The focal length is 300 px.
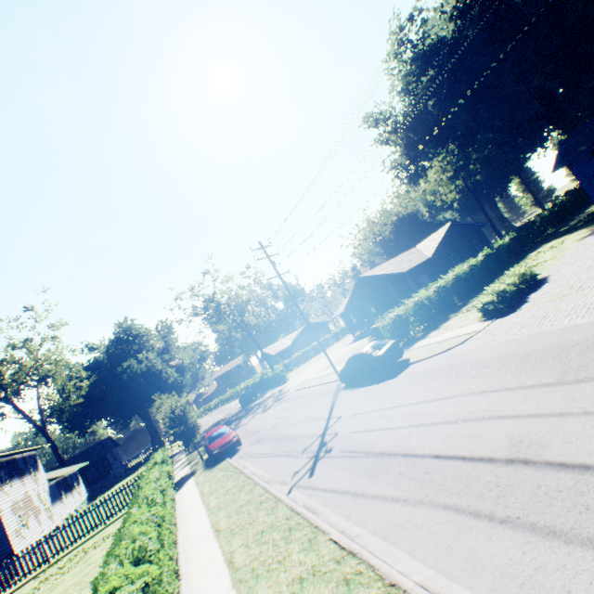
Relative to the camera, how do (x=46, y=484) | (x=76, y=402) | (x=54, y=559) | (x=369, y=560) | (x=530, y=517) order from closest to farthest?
(x=530, y=517), (x=369, y=560), (x=54, y=559), (x=46, y=484), (x=76, y=402)

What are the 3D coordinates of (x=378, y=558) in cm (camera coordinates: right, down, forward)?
(138, 444, 504)

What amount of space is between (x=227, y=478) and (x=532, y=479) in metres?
12.7

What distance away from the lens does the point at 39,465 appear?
29469mm

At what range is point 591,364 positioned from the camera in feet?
22.0

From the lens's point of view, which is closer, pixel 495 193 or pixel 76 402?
pixel 76 402

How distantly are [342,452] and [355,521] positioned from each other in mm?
3559

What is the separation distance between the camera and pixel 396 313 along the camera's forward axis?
69.6 ft

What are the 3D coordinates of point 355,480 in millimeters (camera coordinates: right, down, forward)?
(1530, 4759, 7711)

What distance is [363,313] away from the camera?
4328cm

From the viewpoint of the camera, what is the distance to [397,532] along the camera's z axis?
210 inches

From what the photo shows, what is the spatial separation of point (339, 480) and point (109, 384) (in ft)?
195

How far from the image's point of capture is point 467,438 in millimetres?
6719

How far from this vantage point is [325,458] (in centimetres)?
1010

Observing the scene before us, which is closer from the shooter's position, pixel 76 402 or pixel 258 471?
pixel 258 471

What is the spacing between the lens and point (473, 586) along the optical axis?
3807 mm

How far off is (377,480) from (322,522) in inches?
62.6

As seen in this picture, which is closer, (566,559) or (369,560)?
(566,559)

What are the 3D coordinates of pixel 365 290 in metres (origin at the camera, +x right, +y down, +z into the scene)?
(7.73, -0.79, 33.66)

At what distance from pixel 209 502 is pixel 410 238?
63.3 meters

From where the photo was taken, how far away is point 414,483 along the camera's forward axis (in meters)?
6.32

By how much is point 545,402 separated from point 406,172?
184ft

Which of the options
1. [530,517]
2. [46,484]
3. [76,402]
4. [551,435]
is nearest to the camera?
[530,517]
